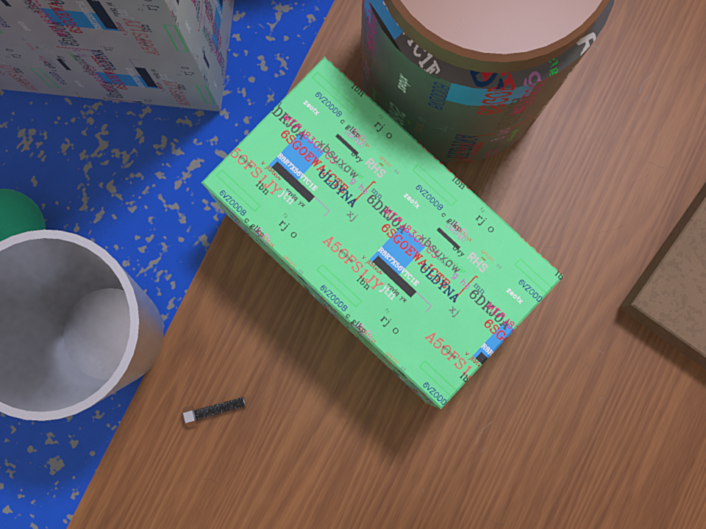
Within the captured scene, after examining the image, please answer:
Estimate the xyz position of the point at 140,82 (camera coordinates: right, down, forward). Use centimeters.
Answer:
(-9.1, -7.8, 40.5)

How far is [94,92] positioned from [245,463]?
180mm

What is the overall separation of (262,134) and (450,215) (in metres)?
0.078

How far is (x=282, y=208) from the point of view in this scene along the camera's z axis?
1.179 feet

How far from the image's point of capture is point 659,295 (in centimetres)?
40.9

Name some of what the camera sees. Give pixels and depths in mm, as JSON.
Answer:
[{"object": "cup", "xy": [69, 325], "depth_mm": 424}, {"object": "bolt", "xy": [210, 411], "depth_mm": 418}]

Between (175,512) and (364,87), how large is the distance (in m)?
0.206

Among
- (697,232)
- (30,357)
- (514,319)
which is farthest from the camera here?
(697,232)

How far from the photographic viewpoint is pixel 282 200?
0.360 m

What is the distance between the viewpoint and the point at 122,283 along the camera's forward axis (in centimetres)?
33.5

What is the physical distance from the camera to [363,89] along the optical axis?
16.84 inches

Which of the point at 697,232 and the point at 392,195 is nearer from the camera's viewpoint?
the point at 392,195

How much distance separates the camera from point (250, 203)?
36.0 cm

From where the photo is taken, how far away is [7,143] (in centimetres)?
43.8

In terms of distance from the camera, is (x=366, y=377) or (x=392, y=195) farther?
(x=366, y=377)

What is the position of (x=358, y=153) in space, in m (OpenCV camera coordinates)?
(0.002, -0.042, 0.362)

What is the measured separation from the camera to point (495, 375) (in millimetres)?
426

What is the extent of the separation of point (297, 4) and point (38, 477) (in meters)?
0.245
